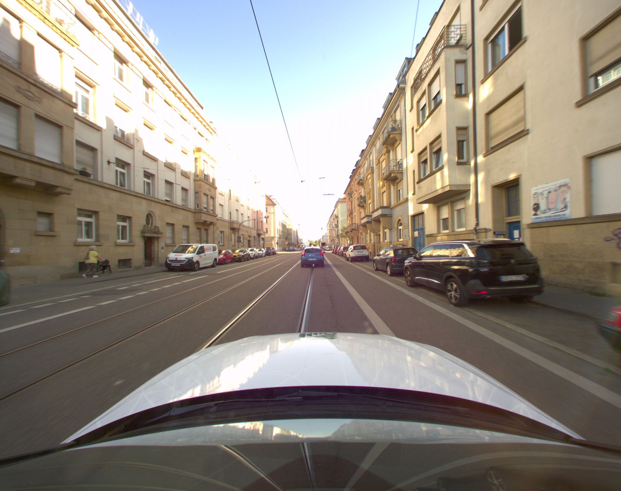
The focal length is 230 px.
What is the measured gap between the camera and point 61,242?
11.5 meters

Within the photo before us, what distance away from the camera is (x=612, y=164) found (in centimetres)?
594

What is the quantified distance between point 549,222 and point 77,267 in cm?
2055

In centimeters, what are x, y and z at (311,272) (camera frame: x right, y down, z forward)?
(-22, 163, 1347)

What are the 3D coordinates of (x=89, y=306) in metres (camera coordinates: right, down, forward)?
(-6.32, 1.73, 6.52)

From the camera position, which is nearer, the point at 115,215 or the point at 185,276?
the point at 185,276

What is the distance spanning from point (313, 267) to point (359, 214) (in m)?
26.0

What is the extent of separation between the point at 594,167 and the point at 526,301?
4.22 metres

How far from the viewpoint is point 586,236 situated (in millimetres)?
6341

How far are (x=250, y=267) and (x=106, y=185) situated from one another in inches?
397

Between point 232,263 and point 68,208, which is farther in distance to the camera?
point 232,263

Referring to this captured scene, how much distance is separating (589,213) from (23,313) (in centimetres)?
1539

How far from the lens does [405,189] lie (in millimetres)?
19114

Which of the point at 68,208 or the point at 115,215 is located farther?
the point at 115,215

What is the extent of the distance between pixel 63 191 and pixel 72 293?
5.61 metres

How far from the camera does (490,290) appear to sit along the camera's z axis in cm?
515

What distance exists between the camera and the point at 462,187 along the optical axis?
11091 mm

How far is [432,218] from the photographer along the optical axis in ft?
48.6

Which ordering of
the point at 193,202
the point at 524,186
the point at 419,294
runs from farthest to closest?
the point at 193,202 > the point at 524,186 > the point at 419,294

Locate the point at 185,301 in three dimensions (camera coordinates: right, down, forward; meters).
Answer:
(-3.78, 1.66, 6.79)

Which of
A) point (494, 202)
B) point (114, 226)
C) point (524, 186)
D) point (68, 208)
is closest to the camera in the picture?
point (524, 186)

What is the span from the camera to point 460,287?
18.5ft

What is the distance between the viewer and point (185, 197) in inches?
907
